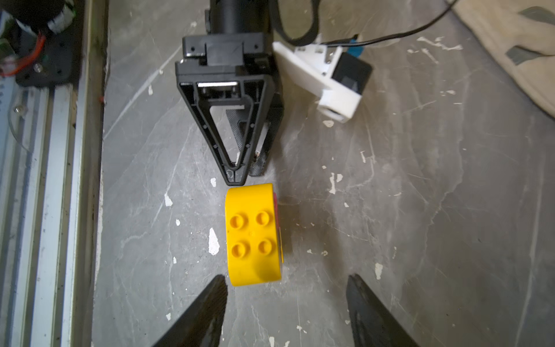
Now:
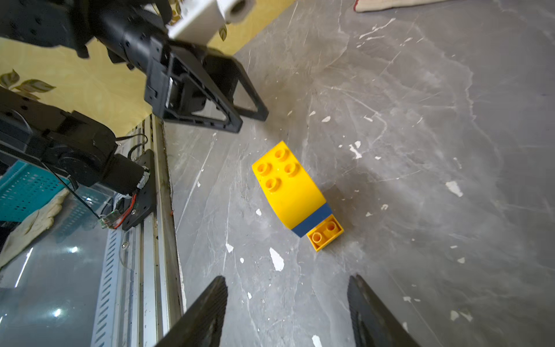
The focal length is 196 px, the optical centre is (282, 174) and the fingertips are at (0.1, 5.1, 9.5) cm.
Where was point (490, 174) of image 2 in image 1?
[405, 275]
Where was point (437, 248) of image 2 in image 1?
[339, 306]
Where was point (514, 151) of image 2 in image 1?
[430, 269]
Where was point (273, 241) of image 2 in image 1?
[217, 223]
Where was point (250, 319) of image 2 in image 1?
[168, 281]
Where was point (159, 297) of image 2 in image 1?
[68, 208]
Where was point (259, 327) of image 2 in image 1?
[175, 291]
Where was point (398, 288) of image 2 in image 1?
[297, 318]
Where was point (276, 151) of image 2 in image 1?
[260, 212]
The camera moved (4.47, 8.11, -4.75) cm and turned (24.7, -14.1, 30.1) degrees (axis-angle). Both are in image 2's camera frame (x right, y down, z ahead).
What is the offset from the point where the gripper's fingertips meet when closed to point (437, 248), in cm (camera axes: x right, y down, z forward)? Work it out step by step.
Match in image 1: (339, 306)
Lens distortion: small
With the camera's turn undone = (339, 306) rotated by (-24.7, 14.1, -30.1) degrees = (596, 429)
Shift in y = 429 - 248 = 181 px
Pixels from centre = 429 - 174 = 255 px
Depth = (focal length · move down - pixels from centre · move ahead) / shift = (196 · 8.11 - 255 · (-4.75)) / 181 = (1589.56 - (-1211.25)) / 181 = 2800.81 / 181 = 15.5 cm
Right of the camera ≈ 12.3 cm
Down from the camera ≈ 5.5 cm
Offset = (right, down, depth) - fingertips = (12.3, 5.5, 15.5) - (0.1, 5.1, 9.5) = (12.2, 0.4, 6.0) cm
Between the fingers? no
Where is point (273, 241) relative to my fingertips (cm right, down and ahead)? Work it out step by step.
Match in image 1: (217, 223)
Lens distortion: small
With the camera's turn undone = (217, 223) rotated by (-24.7, 14.1, -30.1) degrees = (322, 345)
Shift in y = 345 - 241 = 104 px
Pixels from centre = 345 - 174 = 171 px
Depth = (focal length · move down - pixels from centre · move ahead) / shift = (196 · 8.11 - 171 · (-4.75)) / 104 = (1589.56 - (-812.25)) / 104 = 2401.81 / 104 = 23.1 cm
Right of the camera ≈ -1.0 cm
Down from the camera ≈ 7.4 cm
Offset = (right, down, depth) - fingertips = (-1.0, 7.4, 23.1) - (0.1, 5.1, 9.5) = (-1.1, 2.3, 13.6) cm
Between the fingers? no
